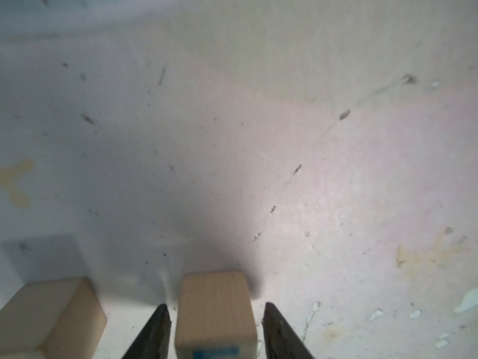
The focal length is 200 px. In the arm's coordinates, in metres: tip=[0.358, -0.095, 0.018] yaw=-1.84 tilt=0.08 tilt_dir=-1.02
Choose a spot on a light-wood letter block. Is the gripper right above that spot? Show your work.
Light-wood letter block: pixel (215, 307)
Spot straight below the gripper: (215, 300)
Gap right in the image ≈ -0.001 m
Gap up in the image ≈ 0.015 m (measured in the arm's xy plane; from this camera angle, the point appears below the landing spot)
Image right, in the arm's axes = (cos(yaw), sin(yaw)) = (cos(-1.84), sin(-1.84)) = (-0.266, -0.964)
Image up, in the arm's axes = (-sin(yaw), cos(yaw)) = (0.964, -0.266)
Move = gap right * image right + gap up * image up = -0.001 * (-0.266, -0.964) + 0.015 * (0.964, -0.266) = (0.015, -0.003) m
Target = tip + move = (0.358, -0.095) + (0.015, -0.003) = (0.373, -0.098) m
Distance to move = sqrt(0.015^2 + (-0.003)^2) = 0.015 m
Lined up (within 0.02 m)? 0.015 < 0.02, so yes
